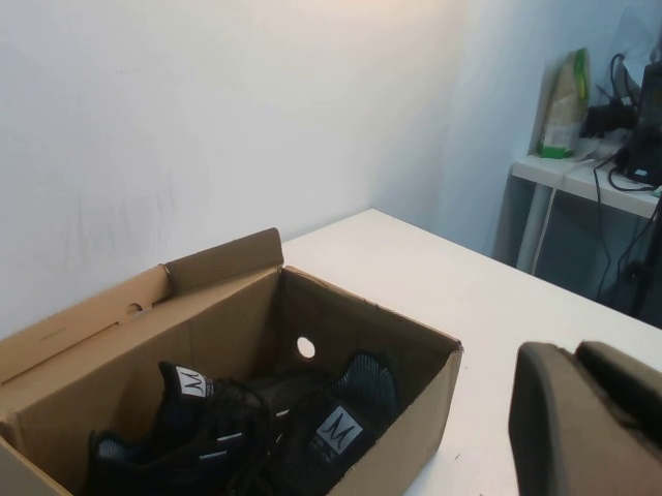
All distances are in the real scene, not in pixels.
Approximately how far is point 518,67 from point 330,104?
0.514 meters

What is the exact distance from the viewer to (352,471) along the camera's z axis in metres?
0.391

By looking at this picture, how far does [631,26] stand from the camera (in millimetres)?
1495

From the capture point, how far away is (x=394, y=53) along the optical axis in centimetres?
95.7

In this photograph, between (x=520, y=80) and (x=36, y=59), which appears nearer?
(x=36, y=59)

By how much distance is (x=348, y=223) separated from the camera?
3.339ft

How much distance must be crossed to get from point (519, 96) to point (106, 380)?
3.454ft

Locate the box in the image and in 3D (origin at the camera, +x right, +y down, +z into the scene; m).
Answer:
(409, 424), at (0.060, 0.119, 0.461)

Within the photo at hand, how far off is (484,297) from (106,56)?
543 mm

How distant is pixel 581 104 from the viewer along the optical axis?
135.7 cm

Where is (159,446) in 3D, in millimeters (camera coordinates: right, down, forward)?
(-129, 143, 487)

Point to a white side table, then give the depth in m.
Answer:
(590, 176), 1.300 m

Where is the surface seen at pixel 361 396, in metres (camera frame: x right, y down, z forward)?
(0.028, 0.113, 0.524)

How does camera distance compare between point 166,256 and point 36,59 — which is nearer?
point 36,59

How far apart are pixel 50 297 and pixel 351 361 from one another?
37.3cm

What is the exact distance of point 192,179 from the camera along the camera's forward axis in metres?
0.778

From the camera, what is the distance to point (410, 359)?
1.825 ft

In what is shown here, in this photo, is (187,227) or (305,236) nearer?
(187,227)

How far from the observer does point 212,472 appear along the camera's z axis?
48.9cm
